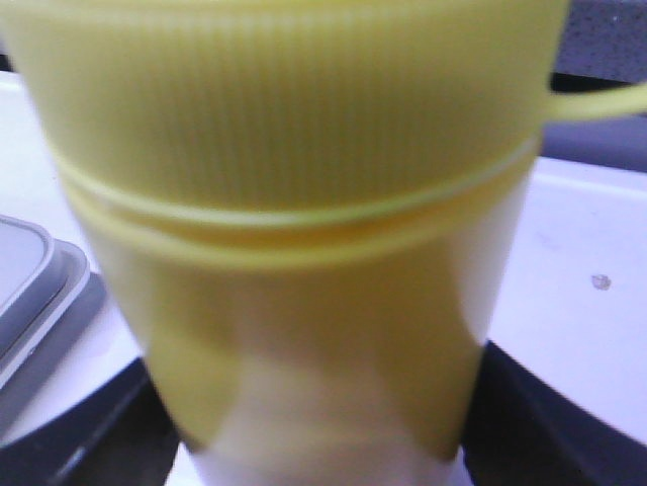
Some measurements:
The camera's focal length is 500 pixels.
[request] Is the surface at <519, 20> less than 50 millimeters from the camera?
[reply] No.
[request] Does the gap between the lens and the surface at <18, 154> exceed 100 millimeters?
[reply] Yes.
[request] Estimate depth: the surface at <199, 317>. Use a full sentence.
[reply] The surface at <199, 317> is at a depth of 64 millimeters.
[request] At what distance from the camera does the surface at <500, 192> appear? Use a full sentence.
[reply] The camera is separated from the surface at <500, 192> by 107 millimeters.
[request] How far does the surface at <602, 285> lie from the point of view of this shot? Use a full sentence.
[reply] The surface at <602, 285> sits 238 millimeters from the camera.
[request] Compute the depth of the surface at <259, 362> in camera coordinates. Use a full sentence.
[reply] From the viewpoint of this photo, the surface at <259, 362> is 67 millimeters away.
